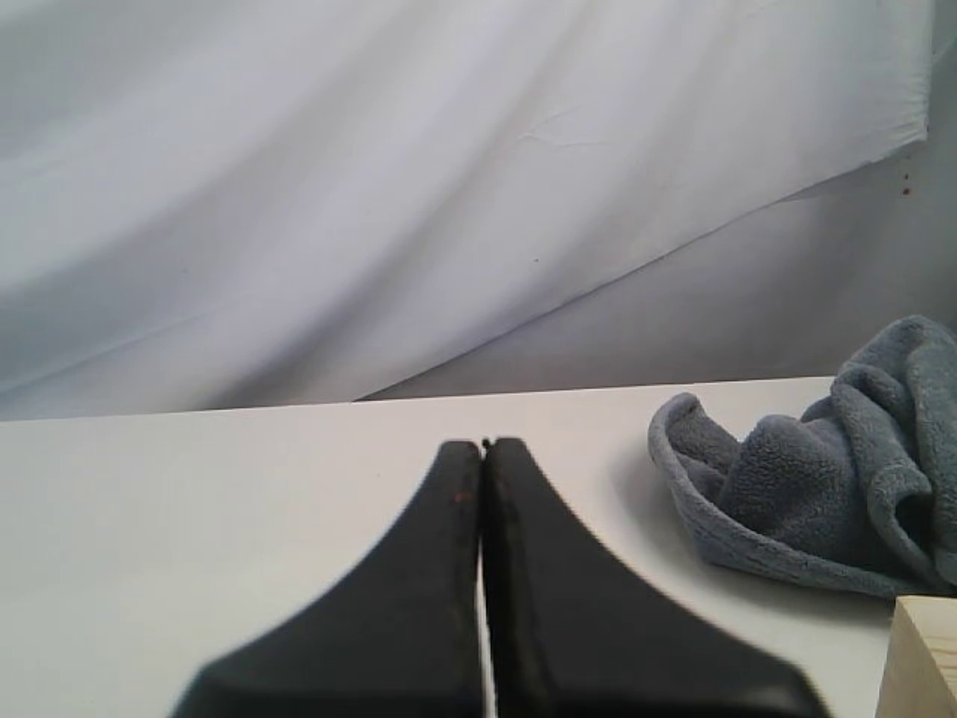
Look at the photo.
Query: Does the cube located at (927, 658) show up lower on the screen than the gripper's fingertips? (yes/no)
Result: Yes.
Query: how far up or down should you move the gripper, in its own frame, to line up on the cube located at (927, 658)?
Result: It's 73 mm down.
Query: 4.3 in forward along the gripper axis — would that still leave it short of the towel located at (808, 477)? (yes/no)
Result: yes
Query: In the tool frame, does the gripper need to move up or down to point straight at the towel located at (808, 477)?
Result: The gripper should go down.
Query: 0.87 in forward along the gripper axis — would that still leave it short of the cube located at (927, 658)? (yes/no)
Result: yes
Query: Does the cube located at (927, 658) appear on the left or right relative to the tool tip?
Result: Right.
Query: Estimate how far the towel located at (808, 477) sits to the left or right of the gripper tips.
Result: About 147 mm right, I think.
